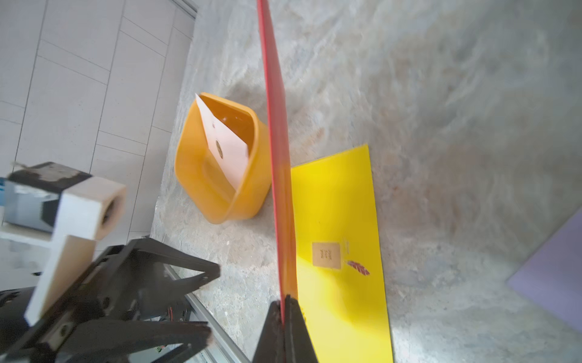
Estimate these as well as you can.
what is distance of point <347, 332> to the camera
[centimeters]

Somewhere near 21.7 cm.

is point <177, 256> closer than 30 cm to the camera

Yes

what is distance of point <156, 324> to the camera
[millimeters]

Somewhere near 151 mm.

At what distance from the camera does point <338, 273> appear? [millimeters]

Roughly 231 mm from the viewpoint.

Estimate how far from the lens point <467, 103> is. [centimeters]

Close to 17.6 cm.

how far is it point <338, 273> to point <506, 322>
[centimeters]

They're about 12.9 cm apart.

